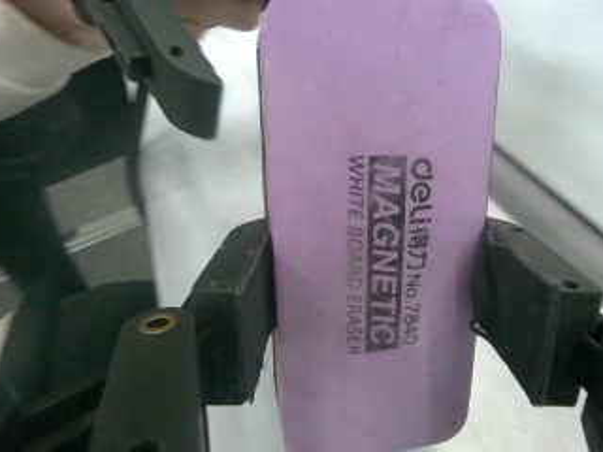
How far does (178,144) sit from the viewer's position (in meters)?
0.325

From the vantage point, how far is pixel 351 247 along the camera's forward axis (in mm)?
93

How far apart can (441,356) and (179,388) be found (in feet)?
0.220

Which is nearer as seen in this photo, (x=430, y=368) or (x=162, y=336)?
(x=162, y=336)

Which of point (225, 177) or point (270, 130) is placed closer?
point (270, 130)

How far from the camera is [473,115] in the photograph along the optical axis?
0.088 metres

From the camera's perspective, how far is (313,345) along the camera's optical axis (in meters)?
0.097

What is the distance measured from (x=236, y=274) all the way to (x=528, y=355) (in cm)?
5.9

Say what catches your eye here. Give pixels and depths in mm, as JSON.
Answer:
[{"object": "eraser", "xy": [377, 170], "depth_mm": 90}]

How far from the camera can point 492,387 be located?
0.518ft

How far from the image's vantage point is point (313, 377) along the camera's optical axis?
3.87 inches

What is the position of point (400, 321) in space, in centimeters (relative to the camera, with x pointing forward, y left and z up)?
(9.6, -2.4, -2.3)

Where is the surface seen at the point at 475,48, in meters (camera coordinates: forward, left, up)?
(0.085, -0.038, 0.039)

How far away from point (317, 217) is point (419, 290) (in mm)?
30

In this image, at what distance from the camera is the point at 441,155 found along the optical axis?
0.089m

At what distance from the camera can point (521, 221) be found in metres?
0.205

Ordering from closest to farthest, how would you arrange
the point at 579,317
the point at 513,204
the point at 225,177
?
the point at 579,317
the point at 513,204
the point at 225,177
